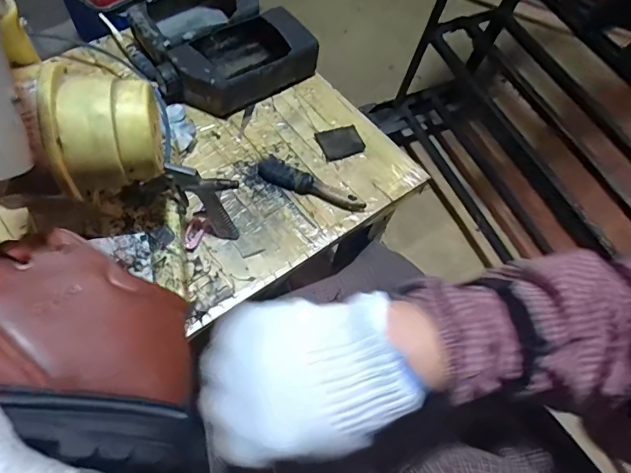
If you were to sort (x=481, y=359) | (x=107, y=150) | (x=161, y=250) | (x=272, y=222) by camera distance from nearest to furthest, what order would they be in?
(x=481, y=359) → (x=107, y=150) → (x=161, y=250) → (x=272, y=222)

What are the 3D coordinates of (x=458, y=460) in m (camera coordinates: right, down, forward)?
(0.107, 0.170, 0.339)

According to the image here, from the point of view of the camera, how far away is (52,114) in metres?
0.325

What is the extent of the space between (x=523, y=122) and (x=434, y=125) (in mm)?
275

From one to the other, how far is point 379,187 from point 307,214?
10.9 cm

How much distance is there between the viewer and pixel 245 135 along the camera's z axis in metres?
0.615

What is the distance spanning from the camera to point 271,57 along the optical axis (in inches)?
26.61

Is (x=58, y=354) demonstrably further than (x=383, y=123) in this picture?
No

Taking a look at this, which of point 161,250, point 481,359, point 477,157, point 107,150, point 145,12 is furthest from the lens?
point 477,157

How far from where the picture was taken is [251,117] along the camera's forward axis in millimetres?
631

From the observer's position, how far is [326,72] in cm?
188.8

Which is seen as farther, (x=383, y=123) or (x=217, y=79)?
(x=383, y=123)

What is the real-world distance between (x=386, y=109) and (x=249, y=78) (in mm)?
657

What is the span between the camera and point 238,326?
0.262 m

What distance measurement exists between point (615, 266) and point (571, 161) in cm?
76.3

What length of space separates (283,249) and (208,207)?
0.106 m

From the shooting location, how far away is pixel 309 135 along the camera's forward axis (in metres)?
0.620

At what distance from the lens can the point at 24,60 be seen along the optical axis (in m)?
0.339

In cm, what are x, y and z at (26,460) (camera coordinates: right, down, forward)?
(-14.3, 11.1, 20.1)

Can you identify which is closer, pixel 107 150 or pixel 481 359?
pixel 481 359

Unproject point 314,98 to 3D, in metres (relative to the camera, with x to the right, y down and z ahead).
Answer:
(-0.002, -0.211, 0.659)

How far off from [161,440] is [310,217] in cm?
34.1

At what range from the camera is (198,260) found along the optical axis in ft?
1.667
